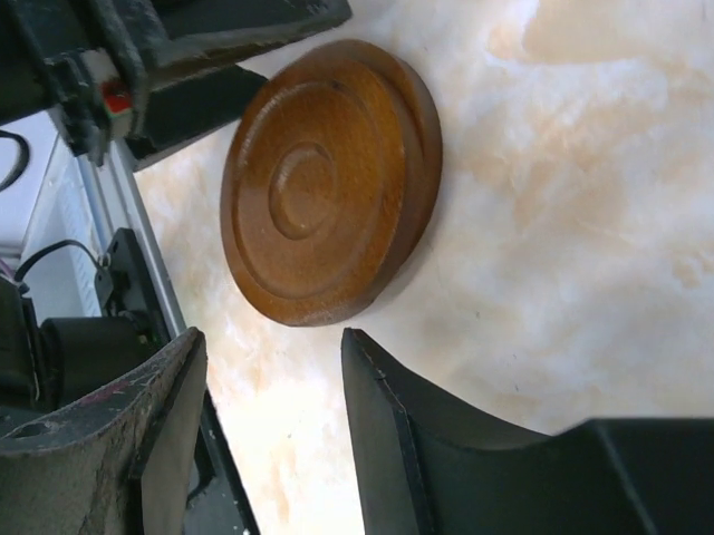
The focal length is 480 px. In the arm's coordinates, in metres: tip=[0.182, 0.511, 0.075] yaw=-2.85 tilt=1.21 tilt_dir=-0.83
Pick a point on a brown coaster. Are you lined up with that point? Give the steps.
Brown coaster: pixel (336, 149)
Where the gripper would land, going straight down: (388, 337)
Gap right in the image ≈ -0.007 m
Gap up in the image ≈ 0.071 m
Image right, in the arm's axes = (cos(yaw), sin(yaw)) = (cos(-2.85), sin(-2.85)) = (-0.958, -0.287)
Image up, in the arm's axes = (-sin(yaw), cos(yaw)) = (0.287, -0.958)
Move = gap right × image right + gap up × image up = -0.007 × (-0.958, -0.287) + 0.071 × (0.287, -0.958) = (0.027, -0.066) m
Goal = tip + move = (0.182, 0.511) + (0.027, -0.066) = (0.209, 0.445) m
Length of the move = √(0.027² + (-0.066)²) = 0.071 m
Lined up (within 0.02 m)? 0.071 ≥ 0.02, so no
